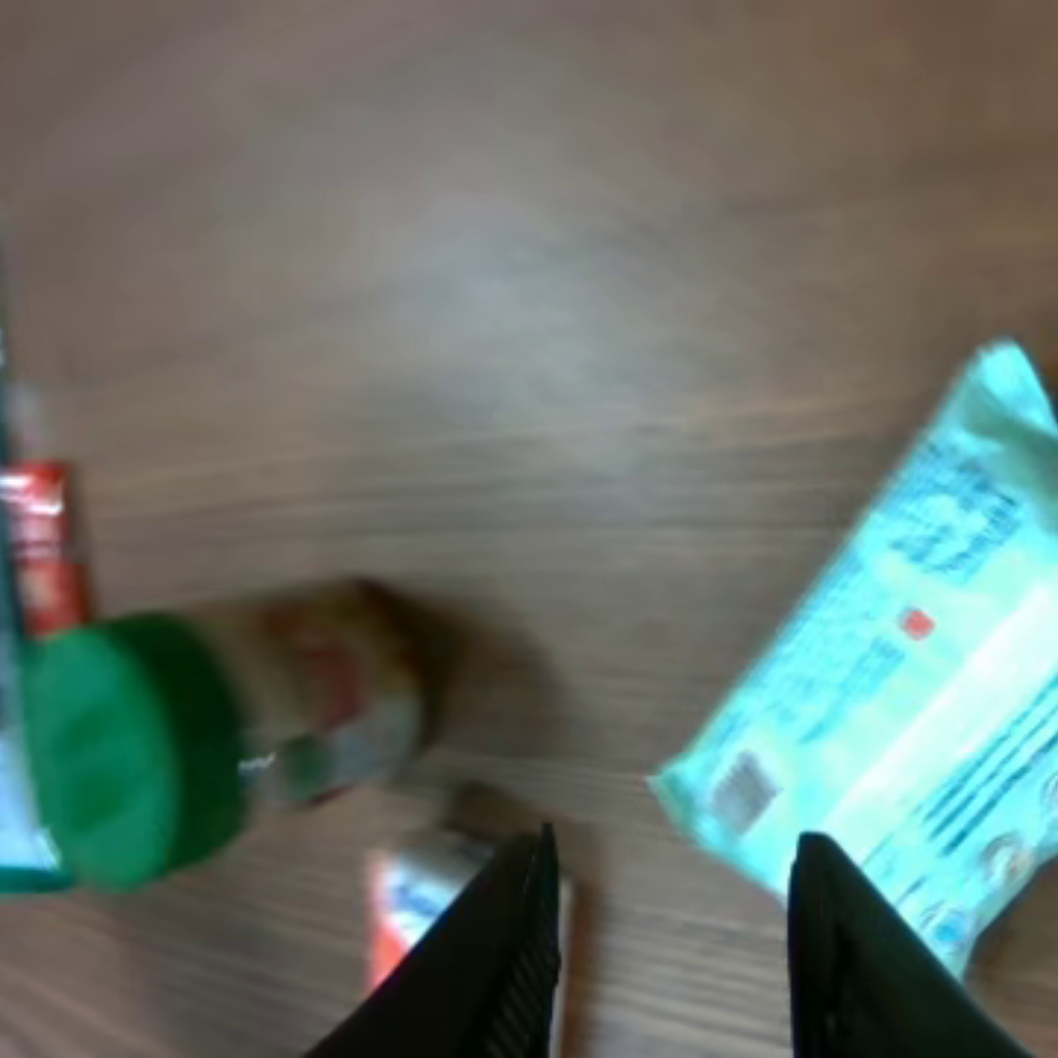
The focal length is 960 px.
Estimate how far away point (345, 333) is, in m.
0.289
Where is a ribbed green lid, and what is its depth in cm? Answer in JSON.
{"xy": [130, 703], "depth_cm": 22.0}
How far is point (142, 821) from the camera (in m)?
0.222
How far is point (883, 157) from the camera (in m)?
0.202
